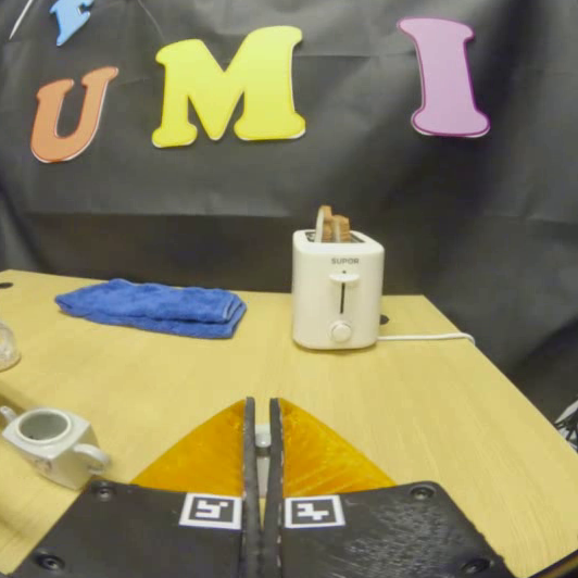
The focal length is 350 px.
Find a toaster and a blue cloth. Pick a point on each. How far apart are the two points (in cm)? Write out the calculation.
Toaster: pixel (338, 289), depth ≈ 45.3 cm
Blue cloth: pixel (151, 305), depth ≈ 59.1 cm
Difference in the image plane ≈ 30.9 cm
Depth difference = 59.1 − 45.3 = 13.8 cm
Total distance = √(difference in the image plane² + depth difference²) = √(30.9² + 13.8²) = 33.8 cm
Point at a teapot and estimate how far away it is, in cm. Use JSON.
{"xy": [53, 443], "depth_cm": 17.0}
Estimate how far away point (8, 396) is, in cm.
28.7
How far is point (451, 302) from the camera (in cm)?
65.4
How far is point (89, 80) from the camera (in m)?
0.777
